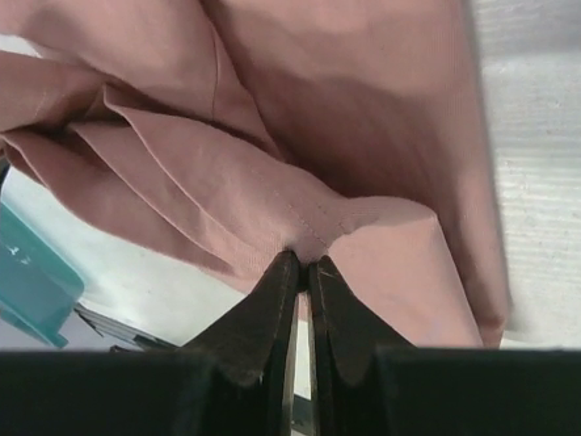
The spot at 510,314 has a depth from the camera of 23.4 cm.
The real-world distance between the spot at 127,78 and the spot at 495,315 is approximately 18.7 cm.
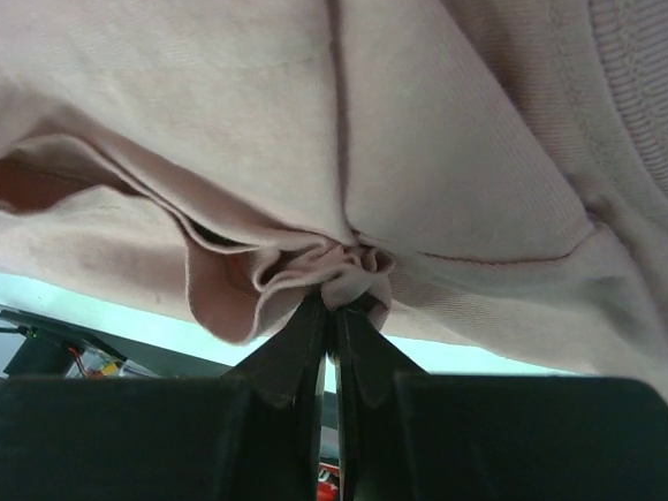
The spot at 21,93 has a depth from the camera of 11.8 cm.
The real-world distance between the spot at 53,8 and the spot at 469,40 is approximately 8.3 cm.
